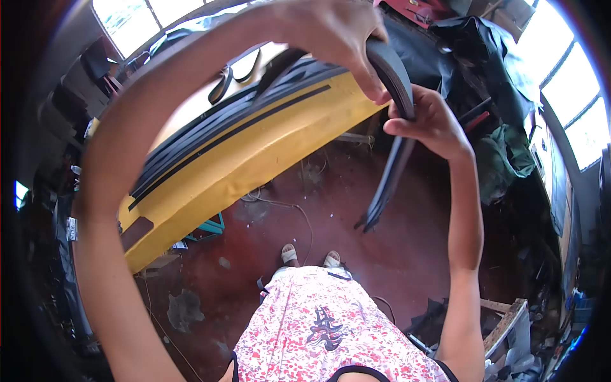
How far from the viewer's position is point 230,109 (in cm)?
70.9

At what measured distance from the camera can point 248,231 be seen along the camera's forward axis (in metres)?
1.451

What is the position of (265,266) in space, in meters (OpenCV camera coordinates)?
(-0.383, 0.567, 1.378)

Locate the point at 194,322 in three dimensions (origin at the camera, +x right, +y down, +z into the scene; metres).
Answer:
(-1.064, 1.142, 1.181)

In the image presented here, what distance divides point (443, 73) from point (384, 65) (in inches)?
44.25

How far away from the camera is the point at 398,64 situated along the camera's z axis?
15.4cm

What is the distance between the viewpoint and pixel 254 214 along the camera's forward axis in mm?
1465

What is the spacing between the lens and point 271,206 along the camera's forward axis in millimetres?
1480

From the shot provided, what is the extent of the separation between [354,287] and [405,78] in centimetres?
43.4

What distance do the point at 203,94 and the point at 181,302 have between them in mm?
1565

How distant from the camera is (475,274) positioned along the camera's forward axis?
9.86 inches

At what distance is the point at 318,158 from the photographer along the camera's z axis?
5.062ft

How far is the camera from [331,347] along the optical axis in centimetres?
21.3

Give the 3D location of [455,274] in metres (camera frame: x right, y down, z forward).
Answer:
(0.269, 0.161, 0.284)

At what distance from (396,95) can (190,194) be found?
0.794 m

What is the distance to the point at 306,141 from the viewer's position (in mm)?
767
